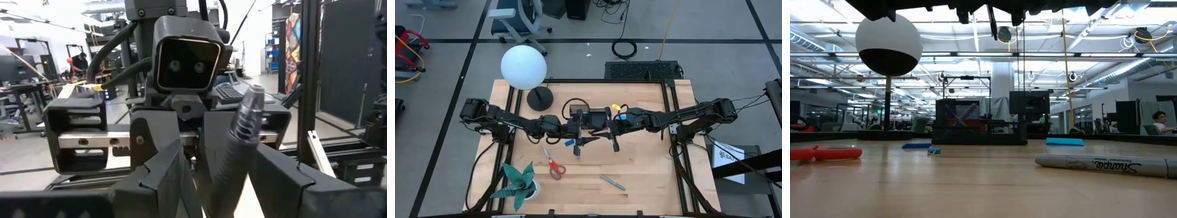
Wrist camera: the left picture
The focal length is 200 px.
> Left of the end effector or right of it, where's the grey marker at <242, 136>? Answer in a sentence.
I'd say right.
